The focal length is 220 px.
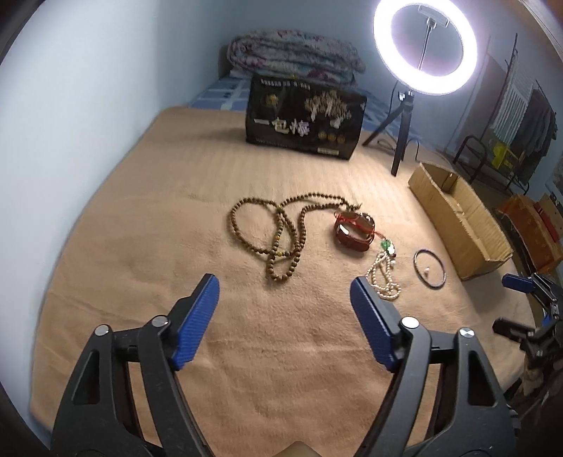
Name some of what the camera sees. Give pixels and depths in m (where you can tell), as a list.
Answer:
- red-brown bangle [354, 231]
- small tripod [404, 124]: 0.405 m
- tan blanket [141, 246]: 0.227 m
- folded quilt [293, 56]: 0.874 m

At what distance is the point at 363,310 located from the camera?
0.090 m

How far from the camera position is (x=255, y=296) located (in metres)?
0.217

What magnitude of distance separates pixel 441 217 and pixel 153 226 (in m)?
0.464

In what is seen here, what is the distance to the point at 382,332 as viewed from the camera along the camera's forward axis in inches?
2.74

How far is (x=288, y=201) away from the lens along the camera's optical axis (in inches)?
12.54

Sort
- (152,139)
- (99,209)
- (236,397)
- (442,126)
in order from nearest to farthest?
(236,397) < (99,209) < (152,139) < (442,126)

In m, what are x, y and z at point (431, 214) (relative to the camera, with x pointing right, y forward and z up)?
(0.287, 0.346, 0.014)

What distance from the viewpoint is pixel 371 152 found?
50.6 centimetres

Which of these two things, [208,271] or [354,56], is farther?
[354,56]

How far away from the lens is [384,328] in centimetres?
6.9

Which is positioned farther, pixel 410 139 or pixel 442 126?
pixel 442 126

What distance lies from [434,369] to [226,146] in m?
0.507

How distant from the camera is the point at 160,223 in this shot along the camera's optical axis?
25.5 cm

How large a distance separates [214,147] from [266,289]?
303mm

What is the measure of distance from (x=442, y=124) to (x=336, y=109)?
6.560ft

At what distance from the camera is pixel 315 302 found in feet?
0.730

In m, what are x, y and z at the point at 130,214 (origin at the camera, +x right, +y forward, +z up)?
(-0.217, 0.255, 0.011)
